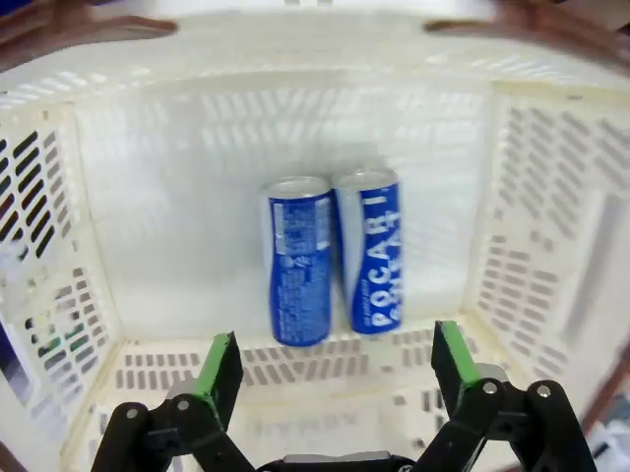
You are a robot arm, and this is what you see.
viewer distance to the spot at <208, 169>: 0.269 m
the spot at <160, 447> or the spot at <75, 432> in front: the spot at <160, 447>
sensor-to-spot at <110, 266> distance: 0.288 m
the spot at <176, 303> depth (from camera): 0.311 m
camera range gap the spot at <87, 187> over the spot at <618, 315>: 0.106 m
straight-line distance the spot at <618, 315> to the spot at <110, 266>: 0.390 m
